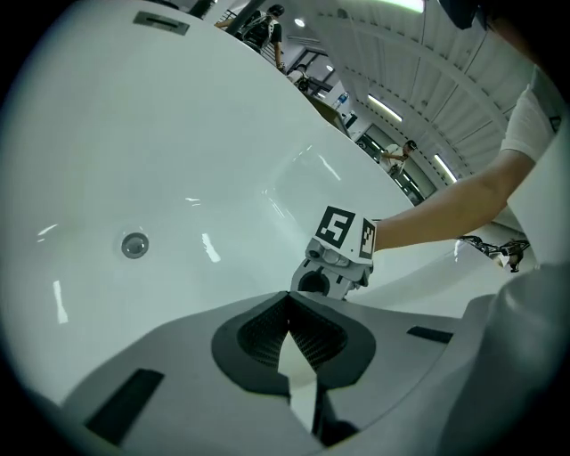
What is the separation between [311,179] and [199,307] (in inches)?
25.41

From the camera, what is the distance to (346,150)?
1.819 feet

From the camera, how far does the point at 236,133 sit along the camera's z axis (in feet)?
1.11

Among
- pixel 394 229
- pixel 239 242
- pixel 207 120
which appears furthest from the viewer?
pixel 239 242

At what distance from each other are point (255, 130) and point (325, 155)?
0.36 m

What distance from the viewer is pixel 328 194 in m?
0.60

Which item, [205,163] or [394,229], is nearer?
[394,229]

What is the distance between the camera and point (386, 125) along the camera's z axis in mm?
3742

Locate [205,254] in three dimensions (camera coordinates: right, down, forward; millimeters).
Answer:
(-231, 77, 352)

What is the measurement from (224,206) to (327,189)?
451mm

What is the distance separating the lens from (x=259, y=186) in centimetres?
58.0

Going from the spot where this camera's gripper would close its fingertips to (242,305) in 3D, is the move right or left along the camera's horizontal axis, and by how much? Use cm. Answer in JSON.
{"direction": "left", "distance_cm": 3.7}

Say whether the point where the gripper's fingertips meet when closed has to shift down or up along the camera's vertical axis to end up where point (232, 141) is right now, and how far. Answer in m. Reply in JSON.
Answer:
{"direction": "up", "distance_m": 0.314}

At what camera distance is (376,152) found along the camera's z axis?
442.6 centimetres

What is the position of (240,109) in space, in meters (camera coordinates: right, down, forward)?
(-0.126, -0.327, 0.292)

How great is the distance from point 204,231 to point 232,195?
18.2 centimetres

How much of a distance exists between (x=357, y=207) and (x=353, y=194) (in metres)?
0.06

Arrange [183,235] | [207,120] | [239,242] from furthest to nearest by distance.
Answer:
[239,242] > [183,235] > [207,120]

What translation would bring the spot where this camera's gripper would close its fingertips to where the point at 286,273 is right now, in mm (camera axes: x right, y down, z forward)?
(-5, 119, 375)

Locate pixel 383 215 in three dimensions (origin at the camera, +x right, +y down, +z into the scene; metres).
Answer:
(0.430, -0.055, 0.515)

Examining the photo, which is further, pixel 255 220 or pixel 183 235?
pixel 255 220

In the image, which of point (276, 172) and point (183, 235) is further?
point (276, 172)

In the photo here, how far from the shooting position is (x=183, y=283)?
0.27m

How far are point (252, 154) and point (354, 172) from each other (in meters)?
0.45

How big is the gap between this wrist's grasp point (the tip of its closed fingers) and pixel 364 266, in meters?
0.13

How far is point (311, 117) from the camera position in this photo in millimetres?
485

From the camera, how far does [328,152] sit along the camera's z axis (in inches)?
22.88
